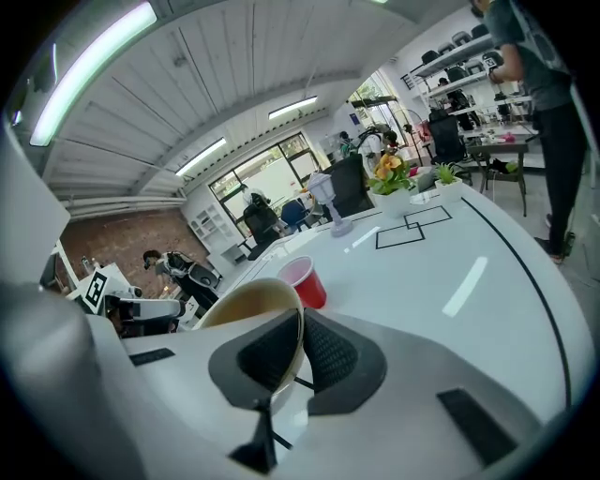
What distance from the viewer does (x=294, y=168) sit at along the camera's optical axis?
409.8 cm

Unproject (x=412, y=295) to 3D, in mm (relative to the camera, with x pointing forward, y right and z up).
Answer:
(149, 148, -72)

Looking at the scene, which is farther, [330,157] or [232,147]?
[330,157]

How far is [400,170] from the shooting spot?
24.9cm

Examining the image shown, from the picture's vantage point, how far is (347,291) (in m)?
0.22

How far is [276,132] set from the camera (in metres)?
3.52

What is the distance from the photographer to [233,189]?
3.77 m

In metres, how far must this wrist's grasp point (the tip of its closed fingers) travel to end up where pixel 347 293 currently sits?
0.15

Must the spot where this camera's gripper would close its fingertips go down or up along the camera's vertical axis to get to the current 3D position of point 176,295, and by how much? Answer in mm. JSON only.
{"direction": "down", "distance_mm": 717}

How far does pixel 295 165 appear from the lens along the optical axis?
409.7cm

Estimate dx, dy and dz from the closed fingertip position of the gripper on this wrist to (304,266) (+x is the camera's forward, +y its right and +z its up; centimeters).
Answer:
(12.9, 1.5, 0.9)

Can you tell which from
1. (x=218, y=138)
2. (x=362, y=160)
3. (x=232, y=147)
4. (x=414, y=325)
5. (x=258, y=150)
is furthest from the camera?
(x=258, y=150)

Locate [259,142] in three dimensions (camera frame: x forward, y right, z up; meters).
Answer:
(3.506, -1.159, 2.830)

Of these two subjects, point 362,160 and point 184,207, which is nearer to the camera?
point 362,160

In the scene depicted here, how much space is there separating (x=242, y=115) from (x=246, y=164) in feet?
5.66

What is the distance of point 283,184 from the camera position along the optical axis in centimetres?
403.5

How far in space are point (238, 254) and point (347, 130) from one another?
4940 mm

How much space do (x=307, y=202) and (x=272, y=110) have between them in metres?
2.29

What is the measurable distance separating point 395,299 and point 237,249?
4.14 metres

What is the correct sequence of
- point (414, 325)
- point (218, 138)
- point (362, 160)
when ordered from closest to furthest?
point (414, 325) < point (362, 160) < point (218, 138)

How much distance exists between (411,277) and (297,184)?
4.37 meters

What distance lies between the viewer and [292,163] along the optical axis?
13.345ft

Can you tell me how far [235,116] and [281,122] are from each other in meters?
1.78

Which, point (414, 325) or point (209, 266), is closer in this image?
point (414, 325)

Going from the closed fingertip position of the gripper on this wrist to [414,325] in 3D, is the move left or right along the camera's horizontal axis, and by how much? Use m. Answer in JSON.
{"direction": "right", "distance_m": 0.137}

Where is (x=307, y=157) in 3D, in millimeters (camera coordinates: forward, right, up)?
(4128, 235, 2628)

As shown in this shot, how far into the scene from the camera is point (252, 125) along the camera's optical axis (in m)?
2.67
